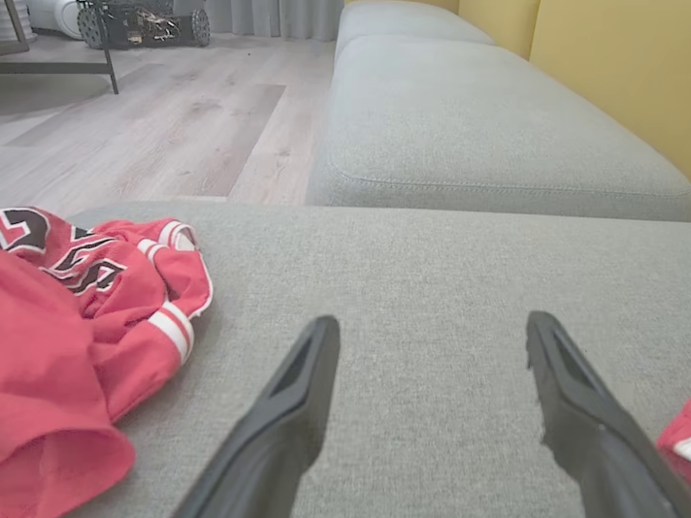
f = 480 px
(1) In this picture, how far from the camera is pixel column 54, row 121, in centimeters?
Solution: roughly 180.9cm
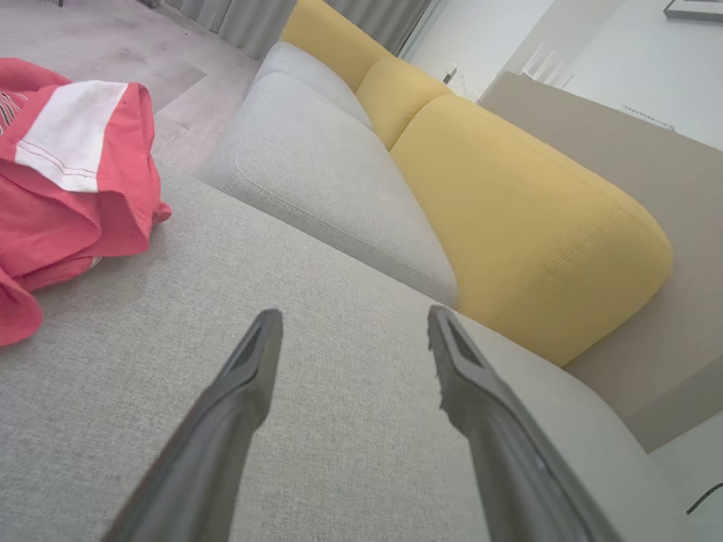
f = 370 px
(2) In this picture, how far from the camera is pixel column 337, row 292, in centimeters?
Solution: roughly 39.9cm
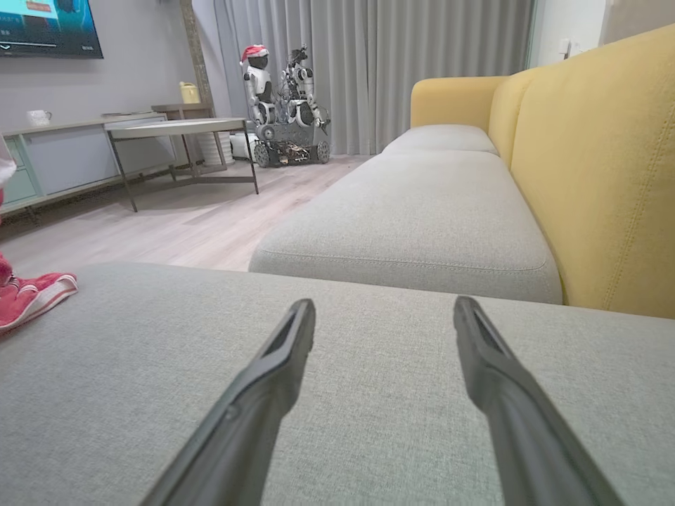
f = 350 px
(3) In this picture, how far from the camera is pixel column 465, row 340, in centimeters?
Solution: roughly 9.0cm
